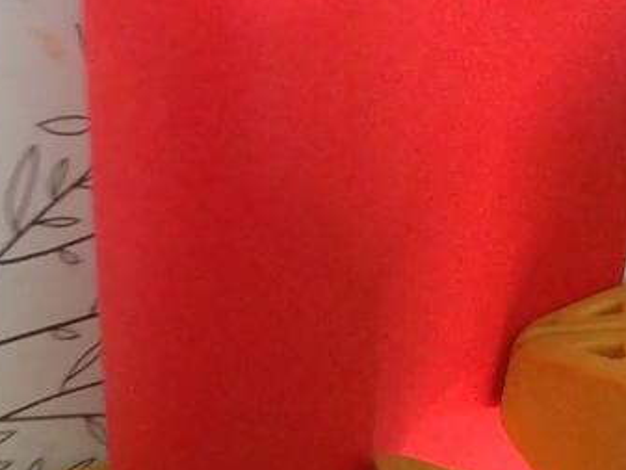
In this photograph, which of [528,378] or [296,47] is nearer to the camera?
[296,47]

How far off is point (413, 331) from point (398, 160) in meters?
0.02

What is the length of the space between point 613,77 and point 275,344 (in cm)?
6.3

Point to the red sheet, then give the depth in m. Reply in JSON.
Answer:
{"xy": [389, 112], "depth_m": 0.084}

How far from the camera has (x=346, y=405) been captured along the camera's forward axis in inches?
3.60

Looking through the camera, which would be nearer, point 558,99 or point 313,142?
point 313,142

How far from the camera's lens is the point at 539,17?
0.312 ft

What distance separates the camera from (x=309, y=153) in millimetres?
78

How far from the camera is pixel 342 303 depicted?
3.42 inches

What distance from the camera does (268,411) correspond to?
8.3cm

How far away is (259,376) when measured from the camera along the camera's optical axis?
8.2 cm

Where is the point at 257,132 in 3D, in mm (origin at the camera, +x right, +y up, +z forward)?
(-6, 10, 73)

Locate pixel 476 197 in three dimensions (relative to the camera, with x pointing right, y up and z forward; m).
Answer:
(0.021, 0.005, 0.099)

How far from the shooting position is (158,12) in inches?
2.57

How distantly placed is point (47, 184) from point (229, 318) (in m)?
0.02

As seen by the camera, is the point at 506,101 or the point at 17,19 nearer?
the point at 17,19

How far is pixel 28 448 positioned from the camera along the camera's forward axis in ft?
0.28
